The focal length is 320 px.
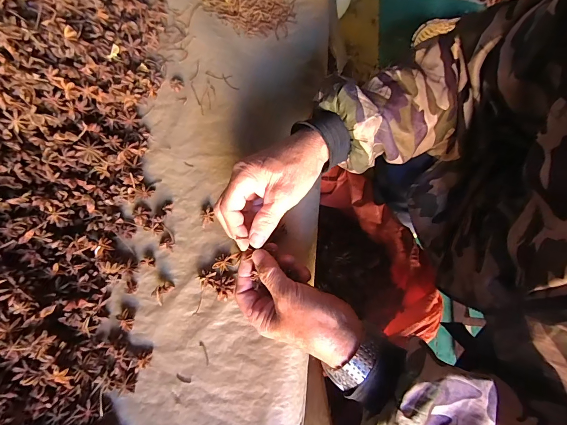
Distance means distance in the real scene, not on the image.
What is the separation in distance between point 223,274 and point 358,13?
1.220m

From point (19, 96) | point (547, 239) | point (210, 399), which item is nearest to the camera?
point (547, 239)

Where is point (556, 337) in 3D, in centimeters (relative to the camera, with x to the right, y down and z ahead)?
(19.4, 8.9, 22.8)

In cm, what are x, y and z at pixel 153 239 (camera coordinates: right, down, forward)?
(-17.1, 3.6, 42.1)

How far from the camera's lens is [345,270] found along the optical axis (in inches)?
24.17

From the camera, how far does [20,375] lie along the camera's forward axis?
0.342 meters

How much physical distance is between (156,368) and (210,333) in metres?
0.073

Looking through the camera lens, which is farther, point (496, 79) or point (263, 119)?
point (263, 119)

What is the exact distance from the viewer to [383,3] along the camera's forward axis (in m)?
1.212

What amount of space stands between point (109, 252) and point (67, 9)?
1.131 ft

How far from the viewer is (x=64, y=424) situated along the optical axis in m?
0.346

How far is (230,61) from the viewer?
480mm

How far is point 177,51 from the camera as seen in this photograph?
50.9 centimetres

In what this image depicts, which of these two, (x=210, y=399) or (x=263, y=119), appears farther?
(x=263, y=119)

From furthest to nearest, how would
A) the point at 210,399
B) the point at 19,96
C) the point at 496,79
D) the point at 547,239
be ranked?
the point at 19,96 → the point at 210,399 → the point at 496,79 → the point at 547,239

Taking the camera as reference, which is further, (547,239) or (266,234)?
(266,234)

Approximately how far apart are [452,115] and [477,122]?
0.027 meters

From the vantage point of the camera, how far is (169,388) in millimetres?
362

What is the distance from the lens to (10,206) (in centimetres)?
38.9

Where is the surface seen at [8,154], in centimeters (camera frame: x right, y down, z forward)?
(-33.9, -7.1, 39.5)

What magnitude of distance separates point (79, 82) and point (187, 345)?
380 millimetres

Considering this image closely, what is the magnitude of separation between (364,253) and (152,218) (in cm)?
40.5

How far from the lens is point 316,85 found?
0.461 metres
